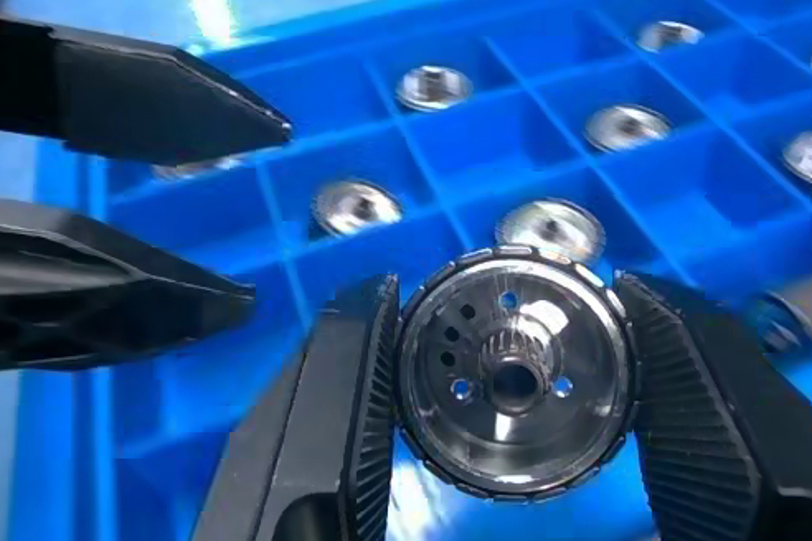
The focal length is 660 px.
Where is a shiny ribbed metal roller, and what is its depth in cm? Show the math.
Pixel: (515, 362)
Edges: (510, 499), (521, 247)
Size in pixels = √((521 - 510)² + (499 - 247)²) = 252 px
Physical size ≈ 3.4 cm
Depth = focal length · physical size / size in pixels = 660 · 3.4 / 252 = 8.9 cm
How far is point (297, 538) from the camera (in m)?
0.058
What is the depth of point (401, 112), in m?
0.281
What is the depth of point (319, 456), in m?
0.062
